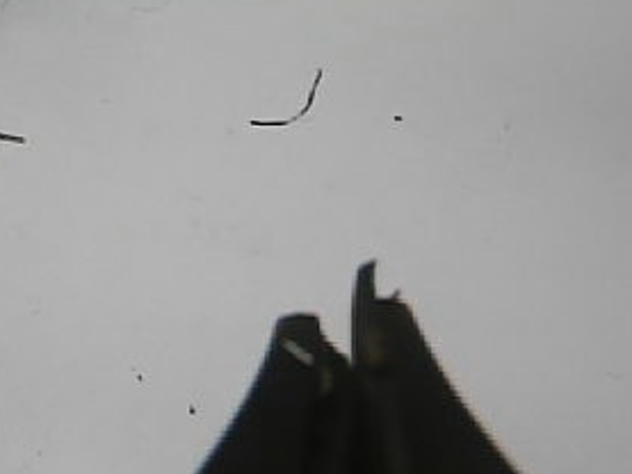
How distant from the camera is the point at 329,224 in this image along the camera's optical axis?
411mm

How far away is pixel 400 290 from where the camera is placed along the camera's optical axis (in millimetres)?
400

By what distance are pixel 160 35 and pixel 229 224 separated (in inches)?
3.44

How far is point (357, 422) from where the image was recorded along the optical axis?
0.09 metres

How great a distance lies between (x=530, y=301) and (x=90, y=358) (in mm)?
152

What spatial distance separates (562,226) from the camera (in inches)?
16.23

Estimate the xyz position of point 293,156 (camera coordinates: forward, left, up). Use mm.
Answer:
(422, 9, 30)

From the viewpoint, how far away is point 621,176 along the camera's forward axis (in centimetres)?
42.1

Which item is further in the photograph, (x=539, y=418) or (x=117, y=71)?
(x=117, y=71)

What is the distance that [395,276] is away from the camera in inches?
15.85

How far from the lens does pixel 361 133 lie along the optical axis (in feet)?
1.40

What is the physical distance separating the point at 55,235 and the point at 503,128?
17.1 cm

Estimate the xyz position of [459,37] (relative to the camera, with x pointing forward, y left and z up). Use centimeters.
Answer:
(44.6, -5.8, 8.0)

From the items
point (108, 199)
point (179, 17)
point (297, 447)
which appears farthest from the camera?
point (179, 17)

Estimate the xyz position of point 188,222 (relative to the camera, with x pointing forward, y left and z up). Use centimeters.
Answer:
(41.0, 4.6, 0.5)

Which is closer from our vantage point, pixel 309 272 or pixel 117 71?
pixel 309 272

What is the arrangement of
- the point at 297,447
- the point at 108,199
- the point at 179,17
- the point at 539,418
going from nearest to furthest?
the point at 297,447
the point at 539,418
the point at 108,199
the point at 179,17

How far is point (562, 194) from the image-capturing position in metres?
0.42

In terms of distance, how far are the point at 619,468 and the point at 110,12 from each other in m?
0.25

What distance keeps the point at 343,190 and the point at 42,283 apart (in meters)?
0.11

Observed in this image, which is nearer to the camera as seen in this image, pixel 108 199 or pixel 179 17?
pixel 108 199

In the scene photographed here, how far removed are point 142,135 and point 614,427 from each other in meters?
0.20

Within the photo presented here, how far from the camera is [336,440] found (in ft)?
0.30
